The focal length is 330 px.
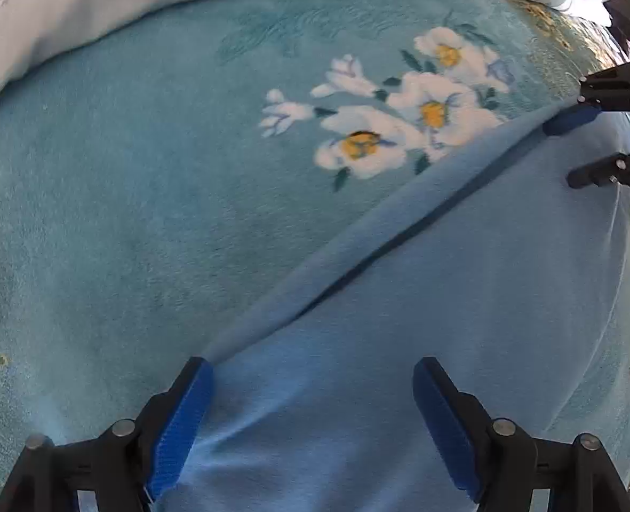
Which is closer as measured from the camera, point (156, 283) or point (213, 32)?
point (156, 283)

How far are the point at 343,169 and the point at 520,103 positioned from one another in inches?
7.10

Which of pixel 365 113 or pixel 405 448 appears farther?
pixel 365 113

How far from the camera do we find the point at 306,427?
0.12m

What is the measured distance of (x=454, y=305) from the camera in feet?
0.48

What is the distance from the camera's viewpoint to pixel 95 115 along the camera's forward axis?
135 millimetres

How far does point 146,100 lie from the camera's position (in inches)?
5.62

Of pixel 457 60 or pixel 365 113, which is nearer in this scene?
pixel 365 113

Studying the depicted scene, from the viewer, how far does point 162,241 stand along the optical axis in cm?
13.2

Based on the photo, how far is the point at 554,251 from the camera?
17.4 cm

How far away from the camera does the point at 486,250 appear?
0.525 ft

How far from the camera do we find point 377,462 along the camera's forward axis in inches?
4.61

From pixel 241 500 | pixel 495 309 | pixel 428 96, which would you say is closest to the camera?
pixel 241 500

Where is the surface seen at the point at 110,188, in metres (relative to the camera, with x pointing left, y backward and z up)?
(0.096, -0.131, 0.033)

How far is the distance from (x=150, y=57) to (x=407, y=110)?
6.11 inches

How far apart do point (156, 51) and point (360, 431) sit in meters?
0.23

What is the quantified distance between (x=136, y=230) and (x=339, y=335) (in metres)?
0.10

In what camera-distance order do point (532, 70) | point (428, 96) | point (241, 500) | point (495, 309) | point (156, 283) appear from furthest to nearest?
point (532, 70) > point (428, 96) > point (495, 309) > point (156, 283) > point (241, 500)

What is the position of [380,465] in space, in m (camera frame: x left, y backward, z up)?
(-0.028, -0.117, -0.088)

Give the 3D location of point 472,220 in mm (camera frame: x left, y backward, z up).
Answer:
(-84, -161, 20)

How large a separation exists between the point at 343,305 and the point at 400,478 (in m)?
0.08

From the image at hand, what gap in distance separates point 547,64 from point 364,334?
0.35m

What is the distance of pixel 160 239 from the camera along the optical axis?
0.434ft
